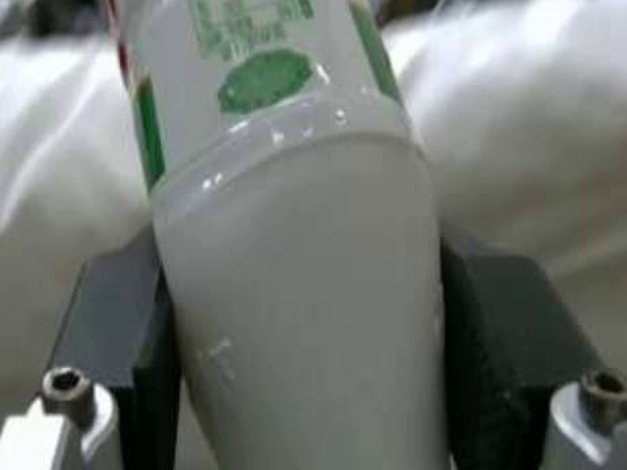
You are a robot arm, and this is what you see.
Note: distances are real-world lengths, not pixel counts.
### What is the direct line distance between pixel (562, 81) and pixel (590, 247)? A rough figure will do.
68 mm.

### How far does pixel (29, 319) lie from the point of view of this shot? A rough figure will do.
376 mm.

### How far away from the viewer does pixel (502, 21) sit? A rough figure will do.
364 mm.

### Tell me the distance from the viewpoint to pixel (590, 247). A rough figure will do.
360 mm.

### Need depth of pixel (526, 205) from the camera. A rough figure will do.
349 mm.

